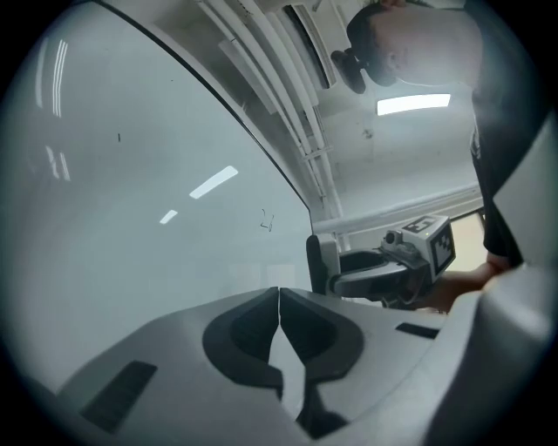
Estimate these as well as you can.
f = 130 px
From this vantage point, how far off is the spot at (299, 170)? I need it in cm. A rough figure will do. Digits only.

235

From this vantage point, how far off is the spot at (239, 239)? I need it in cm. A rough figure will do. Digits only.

22

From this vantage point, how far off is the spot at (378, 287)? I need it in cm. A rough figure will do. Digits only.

12

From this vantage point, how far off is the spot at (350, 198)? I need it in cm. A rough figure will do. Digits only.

230

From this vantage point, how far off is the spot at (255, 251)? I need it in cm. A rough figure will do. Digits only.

26

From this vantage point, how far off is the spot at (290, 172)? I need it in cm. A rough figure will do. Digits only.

190

